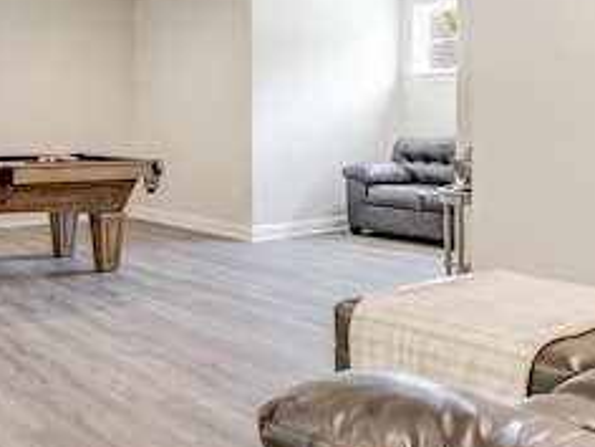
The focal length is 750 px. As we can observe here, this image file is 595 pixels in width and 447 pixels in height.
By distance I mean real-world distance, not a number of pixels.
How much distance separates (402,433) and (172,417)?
1808 mm

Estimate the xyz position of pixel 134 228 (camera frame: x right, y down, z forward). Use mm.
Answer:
(-1600, 36, 7146)

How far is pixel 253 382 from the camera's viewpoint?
3.12 meters

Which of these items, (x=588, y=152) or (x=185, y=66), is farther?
(x=185, y=66)

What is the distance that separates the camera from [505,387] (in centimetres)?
209

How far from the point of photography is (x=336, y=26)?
705 cm

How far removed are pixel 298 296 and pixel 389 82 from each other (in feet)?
12.1

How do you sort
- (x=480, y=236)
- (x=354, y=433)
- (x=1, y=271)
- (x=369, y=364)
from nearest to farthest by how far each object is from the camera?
1. (x=354, y=433)
2. (x=369, y=364)
3. (x=480, y=236)
4. (x=1, y=271)

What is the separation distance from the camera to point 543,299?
256 cm

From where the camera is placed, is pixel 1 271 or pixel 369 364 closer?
pixel 369 364

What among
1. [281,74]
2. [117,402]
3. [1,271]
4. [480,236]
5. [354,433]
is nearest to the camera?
[354,433]

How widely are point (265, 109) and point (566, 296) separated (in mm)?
4288

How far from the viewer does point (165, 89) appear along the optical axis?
7.44 meters

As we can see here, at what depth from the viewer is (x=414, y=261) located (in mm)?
5849

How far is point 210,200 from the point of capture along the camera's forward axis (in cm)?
700

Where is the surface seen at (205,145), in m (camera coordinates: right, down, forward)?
(-0.90, -0.76, 7.01)

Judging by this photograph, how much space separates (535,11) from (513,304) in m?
1.89

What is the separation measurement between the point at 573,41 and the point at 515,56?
296 mm

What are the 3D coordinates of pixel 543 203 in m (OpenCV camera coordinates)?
(1.17, -0.12, 3.86)

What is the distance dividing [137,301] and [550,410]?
9.81 ft

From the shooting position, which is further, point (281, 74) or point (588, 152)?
point (281, 74)

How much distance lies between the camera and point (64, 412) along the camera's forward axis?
8.96 feet

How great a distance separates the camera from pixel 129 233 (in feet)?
22.4
